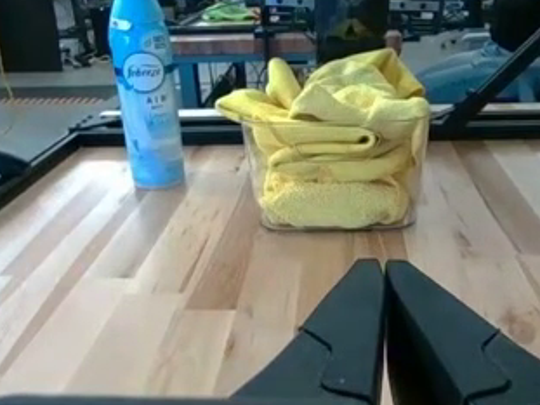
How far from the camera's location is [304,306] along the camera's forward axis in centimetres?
41.4

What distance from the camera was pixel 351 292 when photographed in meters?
0.09

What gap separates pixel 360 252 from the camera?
1.573 feet

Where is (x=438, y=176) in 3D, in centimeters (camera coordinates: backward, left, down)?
(-62.4, -19.3, -3.0)

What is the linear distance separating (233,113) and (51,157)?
31.4 centimetres

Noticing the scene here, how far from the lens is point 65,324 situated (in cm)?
42.0

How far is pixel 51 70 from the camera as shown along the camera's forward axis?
16.835 feet

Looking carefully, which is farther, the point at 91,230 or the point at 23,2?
the point at 23,2

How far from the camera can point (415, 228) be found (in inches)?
20.17

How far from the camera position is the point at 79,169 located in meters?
0.72

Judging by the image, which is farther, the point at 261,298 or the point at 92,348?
the point at 261,298

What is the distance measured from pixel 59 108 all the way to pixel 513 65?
13.108 feet

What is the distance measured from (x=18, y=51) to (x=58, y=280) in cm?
507.0

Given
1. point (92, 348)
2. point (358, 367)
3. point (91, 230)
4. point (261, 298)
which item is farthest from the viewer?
point (91, 230)

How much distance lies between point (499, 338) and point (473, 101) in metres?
0.70

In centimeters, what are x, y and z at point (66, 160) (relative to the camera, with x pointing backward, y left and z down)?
(-74.9, 25.6, -5.3)

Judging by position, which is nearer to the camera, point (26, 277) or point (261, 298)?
point (261, 298)

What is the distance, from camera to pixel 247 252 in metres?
0.50

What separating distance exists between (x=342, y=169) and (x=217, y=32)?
1507 millimetres

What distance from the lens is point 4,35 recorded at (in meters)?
4.91

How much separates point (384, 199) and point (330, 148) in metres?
0.07

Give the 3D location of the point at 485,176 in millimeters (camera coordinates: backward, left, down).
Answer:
(-615, -245, -29)

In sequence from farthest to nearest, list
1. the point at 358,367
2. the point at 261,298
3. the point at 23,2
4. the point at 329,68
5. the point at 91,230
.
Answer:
the point at 23,2, the point at 91,230, the point at 329,68, the point at 261,298, the point at 358,367
